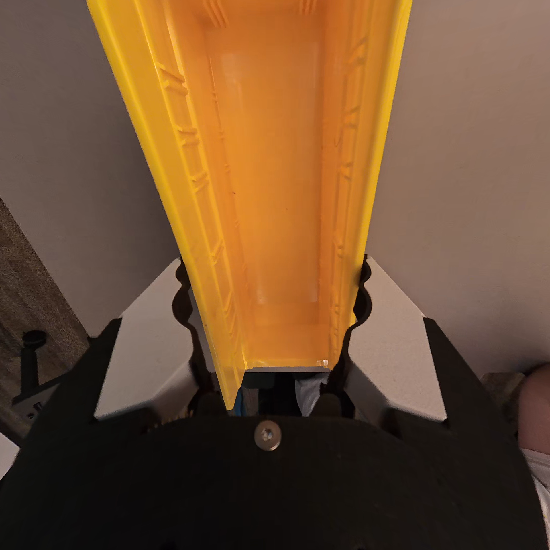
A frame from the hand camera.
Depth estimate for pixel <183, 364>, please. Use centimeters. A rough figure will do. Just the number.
7
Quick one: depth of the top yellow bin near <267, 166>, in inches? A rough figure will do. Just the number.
8
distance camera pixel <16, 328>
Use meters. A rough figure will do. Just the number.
1.44
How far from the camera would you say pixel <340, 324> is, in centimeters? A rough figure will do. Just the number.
17
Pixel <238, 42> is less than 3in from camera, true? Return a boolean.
False
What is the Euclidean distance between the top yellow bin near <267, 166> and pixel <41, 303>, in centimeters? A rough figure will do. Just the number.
177
